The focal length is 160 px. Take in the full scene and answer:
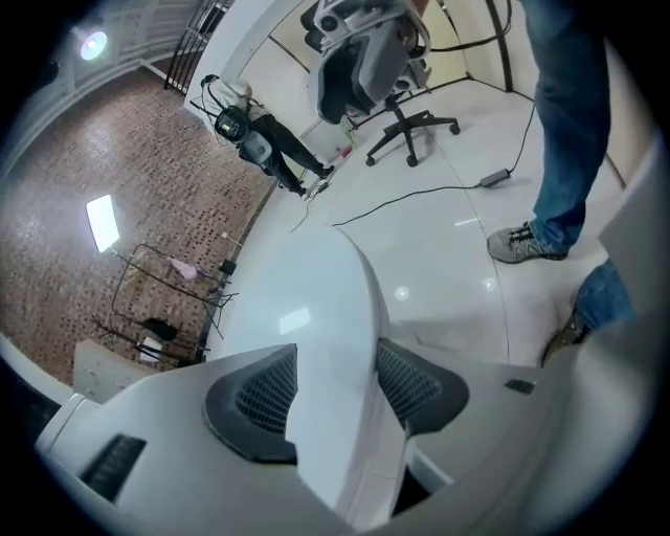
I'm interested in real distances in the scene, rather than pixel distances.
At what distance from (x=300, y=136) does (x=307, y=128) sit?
0.450ft

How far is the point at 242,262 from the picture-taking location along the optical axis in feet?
7.249

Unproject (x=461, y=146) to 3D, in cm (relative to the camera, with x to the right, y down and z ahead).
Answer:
(69.3, -66.0, 61.4)

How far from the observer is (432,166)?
688mm

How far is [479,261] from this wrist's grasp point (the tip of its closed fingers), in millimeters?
545

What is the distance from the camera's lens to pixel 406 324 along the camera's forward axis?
1.571 feet

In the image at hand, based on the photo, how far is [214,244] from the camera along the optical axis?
7.762 feet

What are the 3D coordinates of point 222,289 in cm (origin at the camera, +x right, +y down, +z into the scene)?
(-190.5, 41.6, 229.9)

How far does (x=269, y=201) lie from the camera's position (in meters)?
3.018

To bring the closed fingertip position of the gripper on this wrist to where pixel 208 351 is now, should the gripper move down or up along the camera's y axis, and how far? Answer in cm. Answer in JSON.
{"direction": "down", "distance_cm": 116.8}

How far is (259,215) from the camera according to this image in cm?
310.5

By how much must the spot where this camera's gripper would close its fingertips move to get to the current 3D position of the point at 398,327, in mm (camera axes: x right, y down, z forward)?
(201, 157, 382)

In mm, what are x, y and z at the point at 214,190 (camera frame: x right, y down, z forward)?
(-2341, -1434, 2418)

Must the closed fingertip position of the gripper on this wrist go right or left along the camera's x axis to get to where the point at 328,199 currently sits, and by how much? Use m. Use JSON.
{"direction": "left", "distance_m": 0.075}

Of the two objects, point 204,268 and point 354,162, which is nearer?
point 354,162

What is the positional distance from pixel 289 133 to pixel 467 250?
1.499m

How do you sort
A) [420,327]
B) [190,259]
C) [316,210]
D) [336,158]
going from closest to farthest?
[420,327] < [316,210] < [336,158] < [190,259]

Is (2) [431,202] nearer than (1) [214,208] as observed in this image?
Yes

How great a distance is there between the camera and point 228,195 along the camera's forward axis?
264.6 centimetres

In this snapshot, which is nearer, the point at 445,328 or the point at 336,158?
the point at 445,328

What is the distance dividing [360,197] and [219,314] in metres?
2.414

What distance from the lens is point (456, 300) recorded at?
1.345 feet

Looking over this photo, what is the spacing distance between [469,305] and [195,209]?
3531mm

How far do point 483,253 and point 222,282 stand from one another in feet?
10.151

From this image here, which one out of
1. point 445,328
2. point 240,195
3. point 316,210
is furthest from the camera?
point 240,195

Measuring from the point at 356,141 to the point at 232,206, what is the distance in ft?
8.527

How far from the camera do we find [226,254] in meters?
2.523
